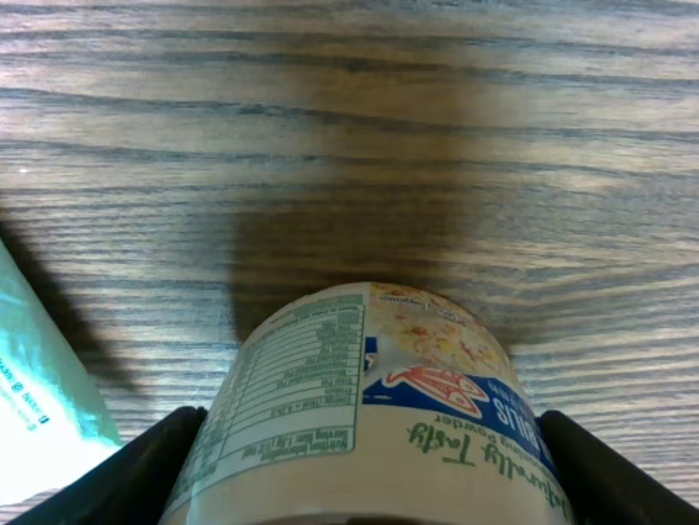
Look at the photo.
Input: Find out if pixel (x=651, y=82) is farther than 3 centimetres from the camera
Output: Yes
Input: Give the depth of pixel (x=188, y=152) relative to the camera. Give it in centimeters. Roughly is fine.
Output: 9 centimetres
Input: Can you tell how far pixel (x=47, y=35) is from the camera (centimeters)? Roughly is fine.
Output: 9 centimetres
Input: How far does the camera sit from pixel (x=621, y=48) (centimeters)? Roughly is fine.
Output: 8 centimetres
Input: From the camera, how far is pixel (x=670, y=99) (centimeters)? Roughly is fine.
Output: 9 centimetres
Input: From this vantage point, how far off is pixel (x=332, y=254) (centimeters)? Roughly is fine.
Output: 10 centimetres
